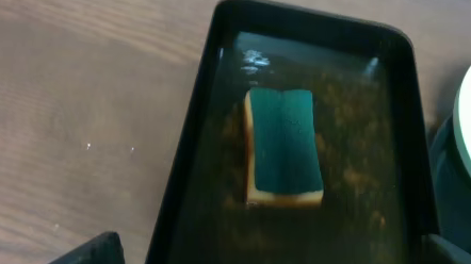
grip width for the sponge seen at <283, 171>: 5.2 centimetres
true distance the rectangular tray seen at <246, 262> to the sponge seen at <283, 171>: 6.8 centimetres
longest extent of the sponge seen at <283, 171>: 9.1 centimetres
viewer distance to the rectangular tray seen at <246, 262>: 24.2 centimetres
